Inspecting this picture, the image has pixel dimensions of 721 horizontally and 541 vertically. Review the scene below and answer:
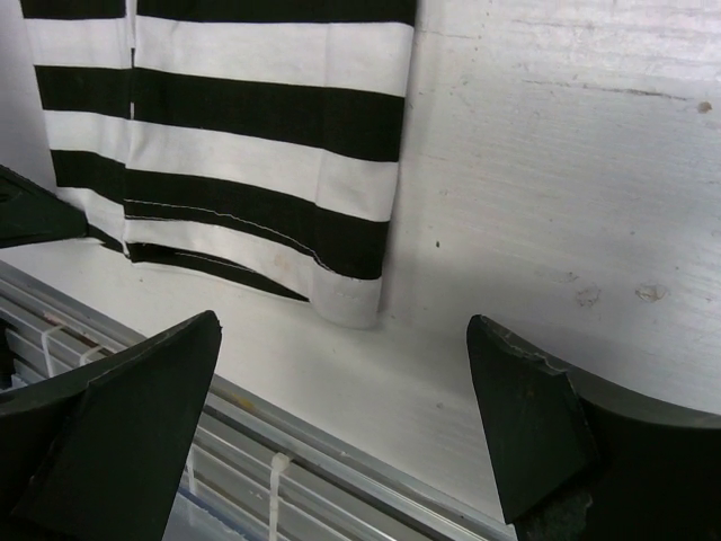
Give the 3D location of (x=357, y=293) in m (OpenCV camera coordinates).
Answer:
(-0.001, 0.006, 0.153)

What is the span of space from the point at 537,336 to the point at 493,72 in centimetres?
8.1

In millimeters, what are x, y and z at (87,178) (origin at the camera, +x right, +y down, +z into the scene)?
(-139, -50, 222)

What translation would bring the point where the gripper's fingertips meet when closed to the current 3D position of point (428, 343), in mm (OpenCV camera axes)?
(31, 8, 12)

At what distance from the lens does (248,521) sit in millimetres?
265

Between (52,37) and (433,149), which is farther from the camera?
(52,37)

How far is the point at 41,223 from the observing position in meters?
0.22

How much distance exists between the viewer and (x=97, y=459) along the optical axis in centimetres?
8.3

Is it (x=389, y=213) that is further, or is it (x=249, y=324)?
(x=249, y=324)

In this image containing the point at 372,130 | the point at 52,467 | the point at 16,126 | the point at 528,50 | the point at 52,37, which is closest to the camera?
the point at 52,467

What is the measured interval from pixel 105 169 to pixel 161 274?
5.7 centimetres

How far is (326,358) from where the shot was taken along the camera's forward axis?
0.19 meters

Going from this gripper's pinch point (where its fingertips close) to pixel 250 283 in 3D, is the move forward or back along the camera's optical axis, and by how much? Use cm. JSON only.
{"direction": "forward", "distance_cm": 4.5}

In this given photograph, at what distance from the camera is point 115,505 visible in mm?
89

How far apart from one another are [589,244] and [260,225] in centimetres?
11.7

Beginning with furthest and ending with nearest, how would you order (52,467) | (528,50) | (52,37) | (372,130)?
(52,37) → (372,130) → (528,50) → (52,467)

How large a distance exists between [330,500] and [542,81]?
0.21 meters

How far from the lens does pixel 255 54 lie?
155 millimetres

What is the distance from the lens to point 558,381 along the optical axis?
0.09 m

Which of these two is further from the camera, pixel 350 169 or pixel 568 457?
pixel 350 169

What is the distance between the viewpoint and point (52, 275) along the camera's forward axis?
28.4cm

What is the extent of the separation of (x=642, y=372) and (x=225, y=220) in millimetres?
157

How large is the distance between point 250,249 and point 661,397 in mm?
152

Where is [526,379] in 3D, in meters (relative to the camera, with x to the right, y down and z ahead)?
(0.037, 0.023, 0.099)

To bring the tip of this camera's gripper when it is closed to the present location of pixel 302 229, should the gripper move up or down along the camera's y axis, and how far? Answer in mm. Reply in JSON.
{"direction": "up", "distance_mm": 35}

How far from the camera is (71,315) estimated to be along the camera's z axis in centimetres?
31.0

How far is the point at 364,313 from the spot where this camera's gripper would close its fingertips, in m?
0.01
